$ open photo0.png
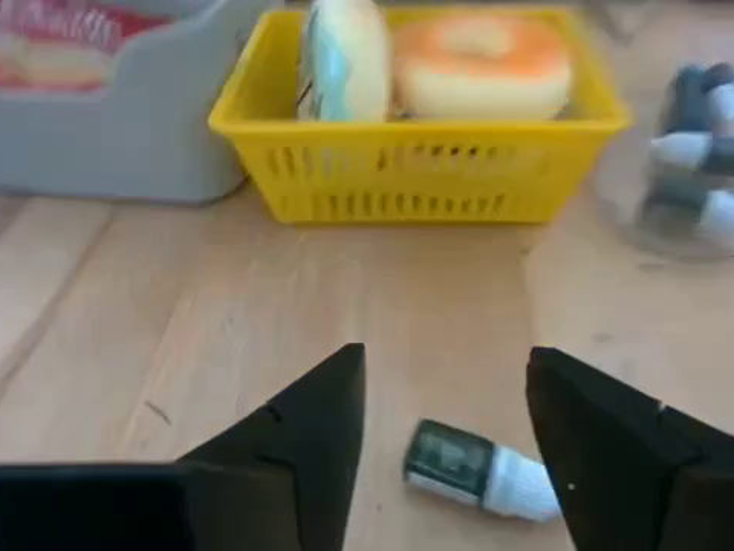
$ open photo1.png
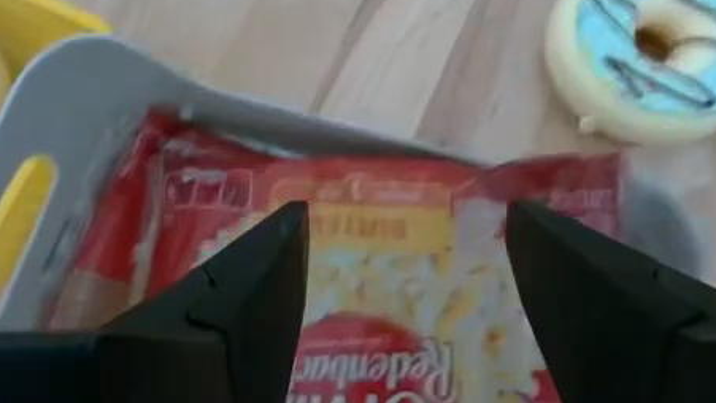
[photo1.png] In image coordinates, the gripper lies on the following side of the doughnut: left.
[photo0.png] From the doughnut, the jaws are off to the left as seen in the photo.
